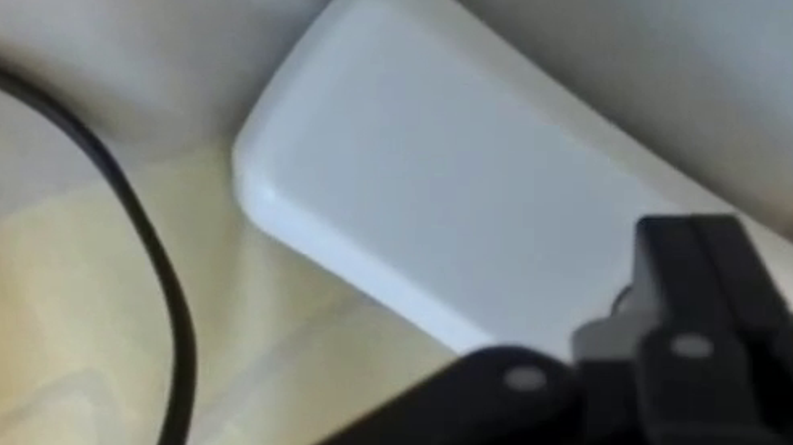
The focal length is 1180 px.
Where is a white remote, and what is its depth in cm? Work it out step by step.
Pixel: (452, 185)
Edge pixels: (383, 304), (551, 80)
Span in pixels = sqrt((551 - 383)**2 + (304 - 80)**2) = 280 px
Actual span ~ 4.4 cm
Distance from the camera = focal length * actual span / span in pixels = 1180 * 4.4 / 280 = 18.5 cm
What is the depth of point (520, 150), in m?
0.184
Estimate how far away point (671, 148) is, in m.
0.210
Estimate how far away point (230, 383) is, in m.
0.205
